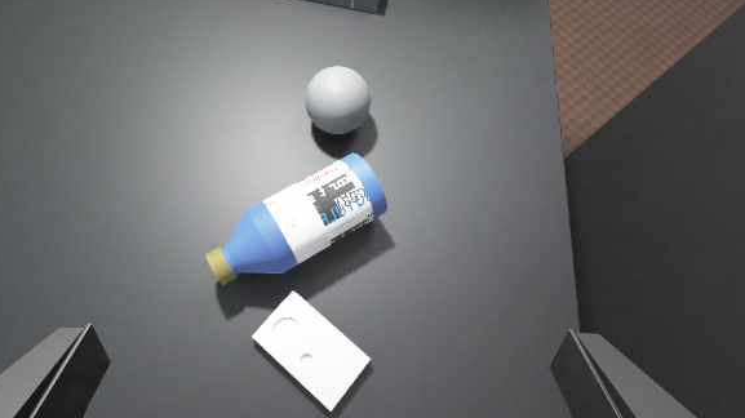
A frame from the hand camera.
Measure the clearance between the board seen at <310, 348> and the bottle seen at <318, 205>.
0.02m.
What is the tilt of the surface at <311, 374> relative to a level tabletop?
0 deg.
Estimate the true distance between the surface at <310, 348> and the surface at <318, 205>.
0.12m.
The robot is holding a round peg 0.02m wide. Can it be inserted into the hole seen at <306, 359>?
No.
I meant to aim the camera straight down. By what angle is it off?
22 deg.
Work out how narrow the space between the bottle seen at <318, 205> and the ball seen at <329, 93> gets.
0.03m.
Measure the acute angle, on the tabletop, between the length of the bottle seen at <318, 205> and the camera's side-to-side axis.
33 deg.
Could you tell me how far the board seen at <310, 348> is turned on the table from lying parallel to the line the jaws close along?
40 deg.
